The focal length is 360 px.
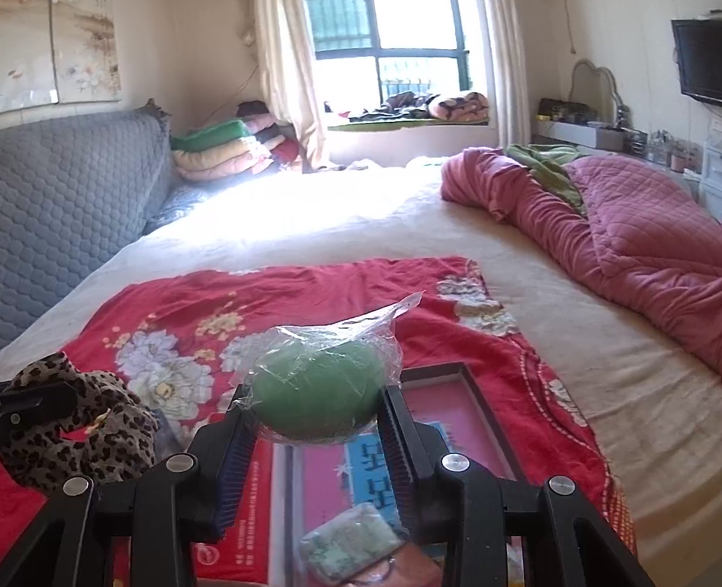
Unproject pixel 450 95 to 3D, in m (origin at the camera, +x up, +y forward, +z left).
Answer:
(1.716, 2.765, -0.816)

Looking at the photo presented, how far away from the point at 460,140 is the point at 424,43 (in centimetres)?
127.4

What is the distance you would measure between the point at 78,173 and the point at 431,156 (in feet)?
8.657

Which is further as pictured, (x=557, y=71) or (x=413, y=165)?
(x=557, y=71)

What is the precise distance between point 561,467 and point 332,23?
3.899 metres

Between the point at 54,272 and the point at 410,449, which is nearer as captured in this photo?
the point at 410,449

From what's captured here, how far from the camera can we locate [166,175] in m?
1.636

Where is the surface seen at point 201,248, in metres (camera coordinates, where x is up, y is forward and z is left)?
(0.141, 1.024, 0.483)

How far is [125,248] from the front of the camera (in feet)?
3.665

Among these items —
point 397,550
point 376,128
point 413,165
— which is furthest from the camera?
point 376,128

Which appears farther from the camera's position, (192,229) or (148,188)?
(148,188)

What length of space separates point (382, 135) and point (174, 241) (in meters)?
2.218

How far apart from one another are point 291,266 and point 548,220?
2.094ft

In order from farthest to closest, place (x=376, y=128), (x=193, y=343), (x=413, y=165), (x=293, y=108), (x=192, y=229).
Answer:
(x=376, y=128), (x=293, y=108), (x=413, y=165), (x=192, y=229), (x=193, y=343)

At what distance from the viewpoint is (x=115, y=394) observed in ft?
0.507

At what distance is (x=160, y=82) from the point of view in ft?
6.435

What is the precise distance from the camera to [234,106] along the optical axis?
2.485 meters

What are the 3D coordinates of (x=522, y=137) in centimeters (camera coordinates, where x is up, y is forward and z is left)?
(131.8, 266.9, -140.2)

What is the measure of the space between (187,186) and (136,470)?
186.9 centimetres

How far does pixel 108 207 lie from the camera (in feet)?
3.688

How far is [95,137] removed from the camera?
1.087m

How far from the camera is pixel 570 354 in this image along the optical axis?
0.484m

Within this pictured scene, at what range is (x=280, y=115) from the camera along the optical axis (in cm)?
248.6
